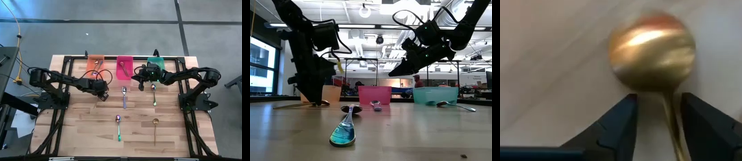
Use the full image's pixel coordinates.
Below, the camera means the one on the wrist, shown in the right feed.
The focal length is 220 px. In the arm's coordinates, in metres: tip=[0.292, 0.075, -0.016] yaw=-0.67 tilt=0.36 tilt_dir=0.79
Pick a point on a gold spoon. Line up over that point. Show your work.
Gold spoon: at (654, 63)
Where the gripper would land: (662, 103)
Gap right in the image ≈ -0.006 m
Gap up in the image ≈ 0.020 m
Image right, in the arm's axes = (cos(yaw), sin(yaw)) = (cos(-0.67), sin(-0.67)) = (0.784, -0.621)
Image up, in the arm's axes = (-sin(yaw), cos(yaw)) = (0.621, 0.784)
Move = gap right · image right + gap up · image up = -0.006 · (0.784, -0.621) + 0.020 · (0.621, 0.784) = (0.008, 0.019) m
New position = tip + move = (0.292, 0.075) + (0.008, 0.019) = (0.300, 0.094) m
Distance to move = √(0.008² + 0.019²) = 0.021 m
Lined up before moving (within 0.02 m)? 0.021 ≥ 0.02, so no
